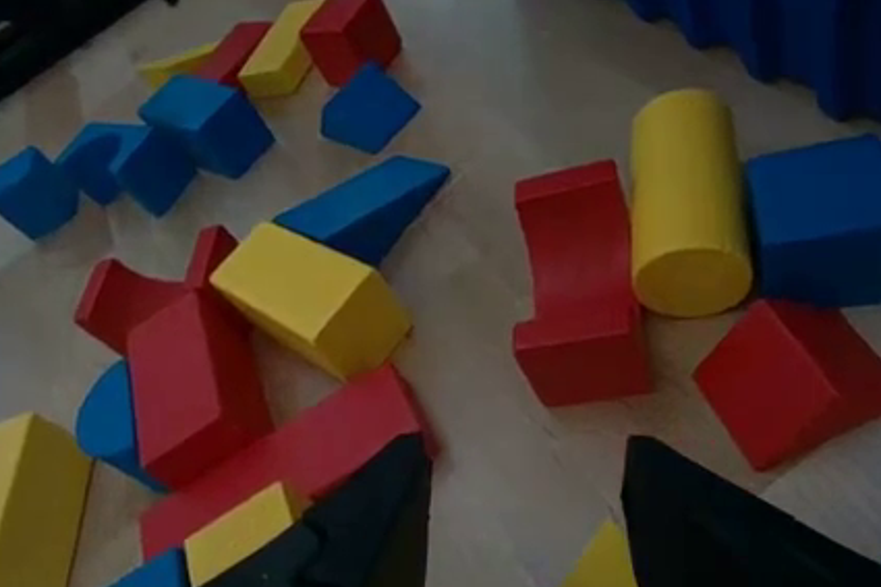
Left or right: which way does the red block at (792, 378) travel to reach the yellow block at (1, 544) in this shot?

left

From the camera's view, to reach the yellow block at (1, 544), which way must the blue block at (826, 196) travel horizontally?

left

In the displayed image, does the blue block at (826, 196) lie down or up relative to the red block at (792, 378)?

up

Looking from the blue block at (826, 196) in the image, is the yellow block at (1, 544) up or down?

down

